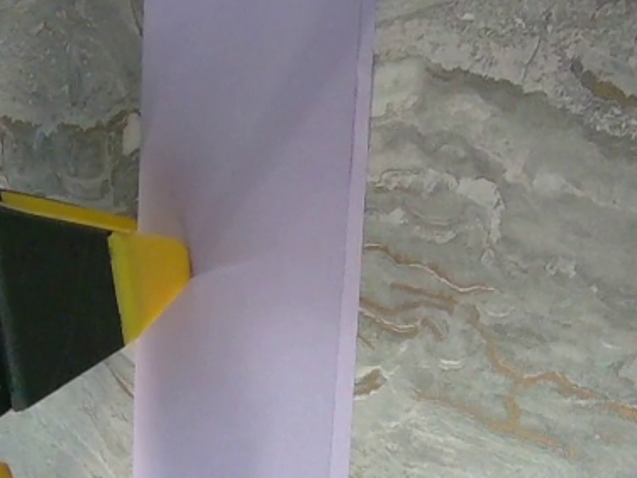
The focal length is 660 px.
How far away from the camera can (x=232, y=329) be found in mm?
249

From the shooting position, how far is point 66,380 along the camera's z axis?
0.638 feet

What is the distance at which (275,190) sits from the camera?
23.0 cm

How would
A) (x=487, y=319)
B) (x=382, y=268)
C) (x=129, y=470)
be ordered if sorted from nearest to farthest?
(x=487, y=319)
(x=382, y=268)
(x=129, y=470)

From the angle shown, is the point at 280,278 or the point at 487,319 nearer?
the point at 487,319

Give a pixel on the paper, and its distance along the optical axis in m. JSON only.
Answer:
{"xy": [258, 222], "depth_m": 0.236}

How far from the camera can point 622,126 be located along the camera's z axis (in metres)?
0.152

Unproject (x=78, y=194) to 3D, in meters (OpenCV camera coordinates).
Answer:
(-0.116, -0.022, 0.321)

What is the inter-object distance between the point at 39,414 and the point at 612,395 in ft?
1.011

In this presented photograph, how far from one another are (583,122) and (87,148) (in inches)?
9.13

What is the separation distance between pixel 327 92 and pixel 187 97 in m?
0.073

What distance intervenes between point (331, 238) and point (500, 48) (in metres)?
0.078

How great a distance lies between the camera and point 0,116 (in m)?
0.374

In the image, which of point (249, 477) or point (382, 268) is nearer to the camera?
point (382, 268)

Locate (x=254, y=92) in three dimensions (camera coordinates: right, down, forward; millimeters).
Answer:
(-22, -52, 234)

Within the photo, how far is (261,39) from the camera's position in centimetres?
23.0

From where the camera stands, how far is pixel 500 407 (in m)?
0.177

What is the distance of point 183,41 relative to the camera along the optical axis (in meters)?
0.260
